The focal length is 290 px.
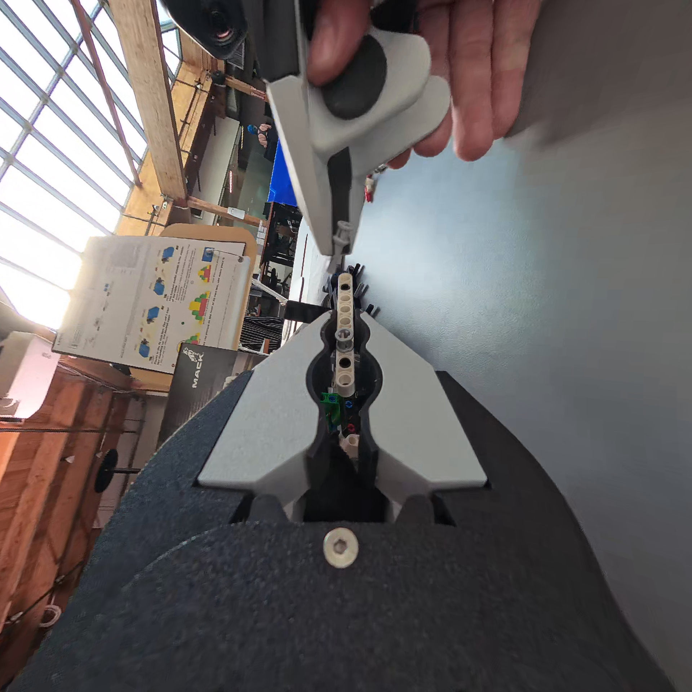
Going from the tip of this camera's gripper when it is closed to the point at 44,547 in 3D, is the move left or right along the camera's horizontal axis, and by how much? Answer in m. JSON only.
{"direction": "left", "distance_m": 4.779}

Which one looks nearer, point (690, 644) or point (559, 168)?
point (690, 644)

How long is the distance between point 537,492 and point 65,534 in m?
7.520

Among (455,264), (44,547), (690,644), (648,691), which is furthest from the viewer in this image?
(44,547)

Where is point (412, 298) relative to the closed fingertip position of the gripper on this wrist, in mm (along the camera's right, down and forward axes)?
(44, -17, 40)

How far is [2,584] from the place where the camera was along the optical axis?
3.867m

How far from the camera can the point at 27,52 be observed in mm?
4221

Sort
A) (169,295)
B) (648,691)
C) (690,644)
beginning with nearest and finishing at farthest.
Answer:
1. (648,691)
2. (690,644)
3. (169,295)

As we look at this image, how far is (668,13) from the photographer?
0.086 m

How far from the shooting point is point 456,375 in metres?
0.141

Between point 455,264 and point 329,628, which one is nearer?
point 329,628

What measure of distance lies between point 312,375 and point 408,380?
0.103ft

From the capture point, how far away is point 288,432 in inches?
2.95

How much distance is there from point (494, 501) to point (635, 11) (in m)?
0.158

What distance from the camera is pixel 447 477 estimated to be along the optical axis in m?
0.065

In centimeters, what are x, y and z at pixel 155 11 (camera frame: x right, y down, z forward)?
(-244.8, -430.9, 373.9)

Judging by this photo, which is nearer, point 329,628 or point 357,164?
point 329,628

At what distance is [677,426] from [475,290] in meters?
0.086

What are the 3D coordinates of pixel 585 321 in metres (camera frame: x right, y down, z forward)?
(0.076, -0.008, 0.092)

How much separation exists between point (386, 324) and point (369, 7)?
160 mm

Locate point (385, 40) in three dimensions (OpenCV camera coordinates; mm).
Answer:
(14, -107, 102)

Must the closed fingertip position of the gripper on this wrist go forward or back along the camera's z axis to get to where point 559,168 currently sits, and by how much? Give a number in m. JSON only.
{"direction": "back", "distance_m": 0.043}

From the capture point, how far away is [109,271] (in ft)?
2.150

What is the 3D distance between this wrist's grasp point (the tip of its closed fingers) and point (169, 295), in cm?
58.9

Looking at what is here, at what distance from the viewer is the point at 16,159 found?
448.2 centimetres

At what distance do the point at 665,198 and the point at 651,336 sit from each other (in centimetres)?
3.8

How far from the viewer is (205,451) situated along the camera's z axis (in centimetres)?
7.0
